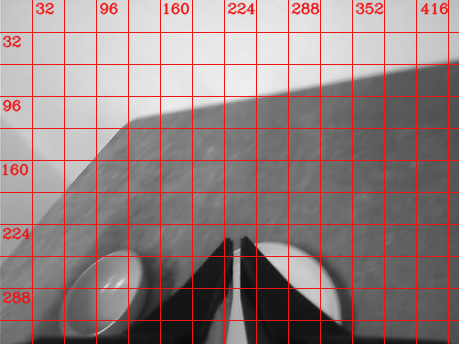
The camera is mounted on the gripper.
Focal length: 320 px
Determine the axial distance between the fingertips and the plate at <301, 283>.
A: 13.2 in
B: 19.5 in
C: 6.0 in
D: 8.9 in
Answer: D: 8.9 in
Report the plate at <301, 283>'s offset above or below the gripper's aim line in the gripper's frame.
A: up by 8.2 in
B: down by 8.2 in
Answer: B: down by 8.2 in
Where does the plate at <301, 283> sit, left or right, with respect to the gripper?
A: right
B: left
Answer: A: right
